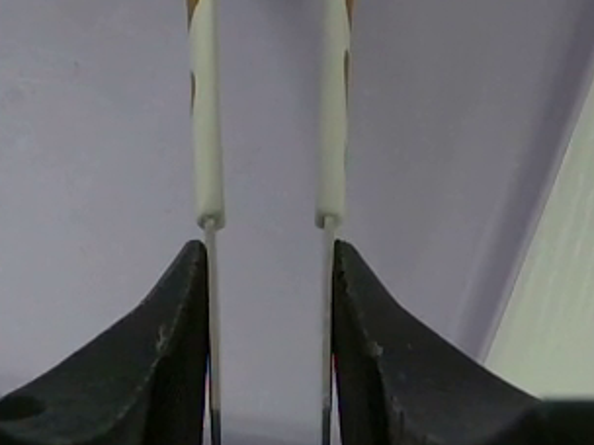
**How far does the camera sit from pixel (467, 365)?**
9.0 cm

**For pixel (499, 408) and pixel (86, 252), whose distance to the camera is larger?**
pixel (86, 252)

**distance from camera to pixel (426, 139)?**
22.1 cm

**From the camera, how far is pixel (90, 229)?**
23.1 cm

